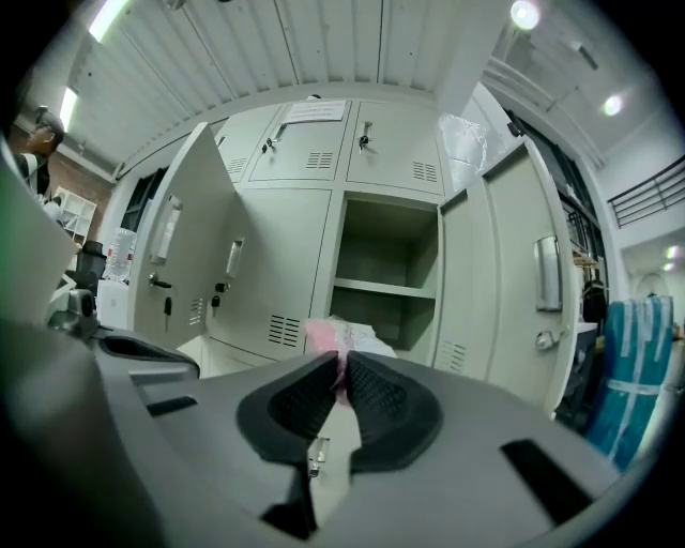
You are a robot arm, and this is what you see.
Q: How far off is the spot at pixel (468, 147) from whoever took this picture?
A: 42.5 cm
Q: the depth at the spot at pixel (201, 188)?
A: 24.5 cm
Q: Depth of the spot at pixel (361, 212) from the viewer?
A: 46.5 cm
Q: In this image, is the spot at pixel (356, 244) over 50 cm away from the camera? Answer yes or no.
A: Yes
